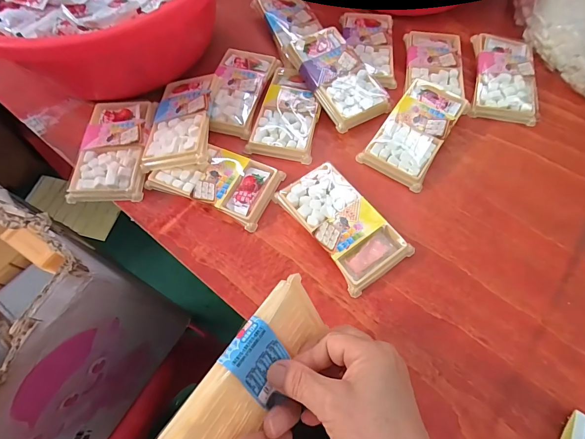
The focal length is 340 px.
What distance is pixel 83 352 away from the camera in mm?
389

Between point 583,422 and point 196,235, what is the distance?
1.215ft

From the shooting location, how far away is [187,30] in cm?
39.2

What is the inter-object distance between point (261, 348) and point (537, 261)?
0.285m

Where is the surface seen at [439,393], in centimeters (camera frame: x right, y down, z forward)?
(12.5, 14.8, 28.7)

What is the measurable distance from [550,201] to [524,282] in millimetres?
104

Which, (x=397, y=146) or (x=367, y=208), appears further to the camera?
(x=397, y=146)

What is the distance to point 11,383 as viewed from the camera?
1.032ft

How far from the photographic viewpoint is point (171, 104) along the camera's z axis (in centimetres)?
41.0

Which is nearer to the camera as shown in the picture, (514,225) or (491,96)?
(514,225)

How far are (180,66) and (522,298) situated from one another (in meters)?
0.462

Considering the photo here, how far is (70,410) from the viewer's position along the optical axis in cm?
41.2

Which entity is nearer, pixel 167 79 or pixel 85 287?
pixel 85 287

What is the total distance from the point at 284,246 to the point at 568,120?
15.09 inches

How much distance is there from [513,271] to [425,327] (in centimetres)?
10.7

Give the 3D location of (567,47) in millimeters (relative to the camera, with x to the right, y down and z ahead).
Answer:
(333, -209, 403)

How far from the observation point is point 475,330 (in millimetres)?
308

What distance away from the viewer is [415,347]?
304 millimetres

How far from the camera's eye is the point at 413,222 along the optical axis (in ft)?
1.174

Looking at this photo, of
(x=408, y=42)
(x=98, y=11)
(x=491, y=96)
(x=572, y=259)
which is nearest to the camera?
(x=572, y=259)

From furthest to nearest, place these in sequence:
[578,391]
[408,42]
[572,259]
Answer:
[408,42] > [572,259] > [578,391]

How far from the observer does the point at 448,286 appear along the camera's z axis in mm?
326

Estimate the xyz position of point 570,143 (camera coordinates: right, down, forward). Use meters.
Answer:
(0.331, -0.090, 0.395)
